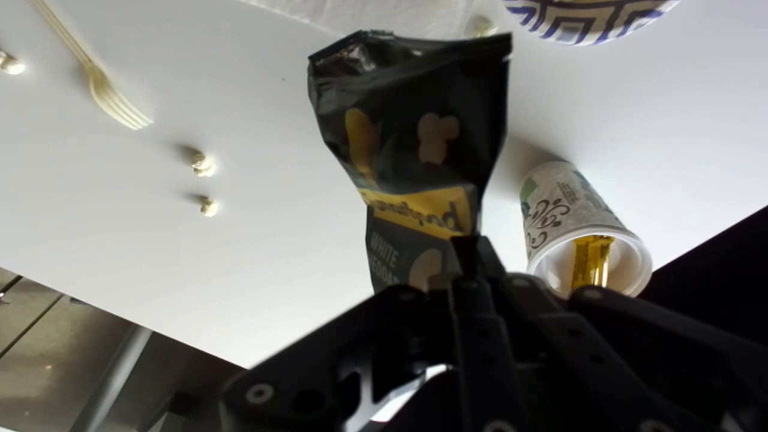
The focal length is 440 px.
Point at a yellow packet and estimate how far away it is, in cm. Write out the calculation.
Location: (592, 261)
Opposite edges: (574, 262), (608, 264)
Apparent size = √((608 − 574)² + (264 − 262)²) = 34 px
Real size ≈ 2.4 cm
Distance from the camera = focal length × real size ÷ apparent size = 440 × 2.4 ÷ 34 = 31.1 cm
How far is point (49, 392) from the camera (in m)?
2.210
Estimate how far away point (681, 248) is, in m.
0.464
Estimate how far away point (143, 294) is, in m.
0.560
